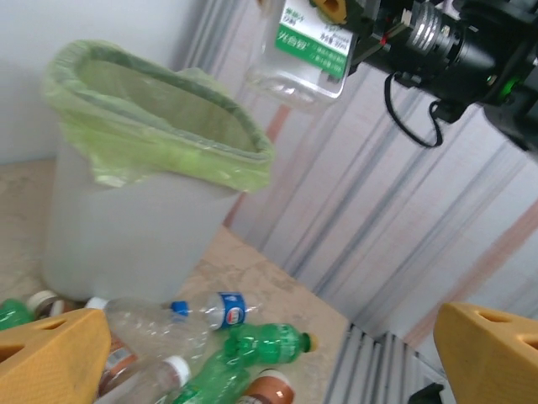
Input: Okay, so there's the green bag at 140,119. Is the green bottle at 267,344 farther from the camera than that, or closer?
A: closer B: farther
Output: B
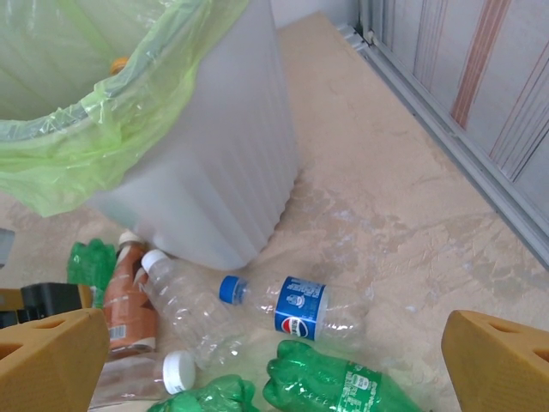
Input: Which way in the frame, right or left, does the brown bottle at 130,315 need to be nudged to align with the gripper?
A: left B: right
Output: B
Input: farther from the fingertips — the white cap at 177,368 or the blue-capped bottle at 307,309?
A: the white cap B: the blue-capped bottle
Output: A
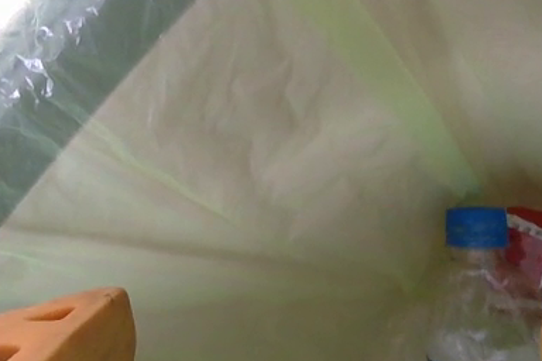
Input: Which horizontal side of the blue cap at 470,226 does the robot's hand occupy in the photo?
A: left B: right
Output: A
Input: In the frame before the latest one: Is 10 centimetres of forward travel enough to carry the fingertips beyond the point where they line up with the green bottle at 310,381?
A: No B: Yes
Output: A
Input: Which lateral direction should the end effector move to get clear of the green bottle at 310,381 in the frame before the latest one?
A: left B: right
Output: A
